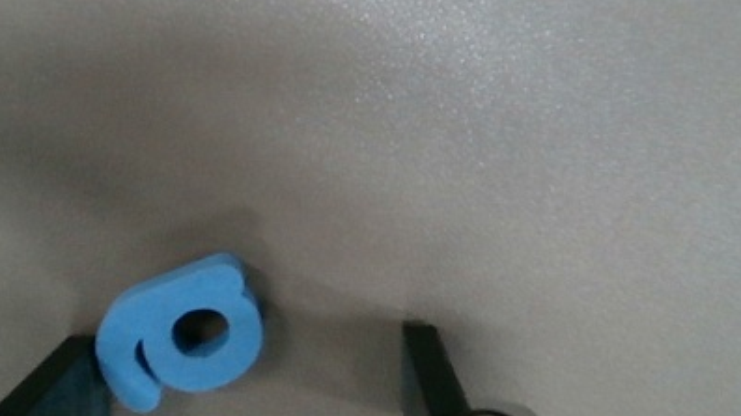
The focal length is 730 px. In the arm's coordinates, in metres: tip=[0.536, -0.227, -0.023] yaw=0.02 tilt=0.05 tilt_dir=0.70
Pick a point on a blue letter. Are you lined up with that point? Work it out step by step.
Blue letter: pixel (181, 332)
Spot straight below the gripper: (251, 383)
Error right in the picture ≈ -0.013 m
Error up in the picture ≈ 0.019 m
Picture right, in the arm's axes = (cos(yaw), sin(yaw)) = (cos(0.02), sin(0.02)) = (1.000, 0.020)
Picture up, in the arm's axes = (-sin(yaw), cos(yaw)) = (-0.020, 1.000)
Move = error right × picture right + error up × picture up = -0.013 × (1.000, 0.020) + 0.019 × (-0.020, 1.000) = (-0.013, 0.019) m
Target = tip + move = (0.536, -0.227) + (-0.013, 0.019) = (0.523, -0.208) m
Distance to move = √((-0.013)² + 0.019²) = 0.023 m
Lined up (within 0.02 m)? 0.023 ≥ 0.02, so no
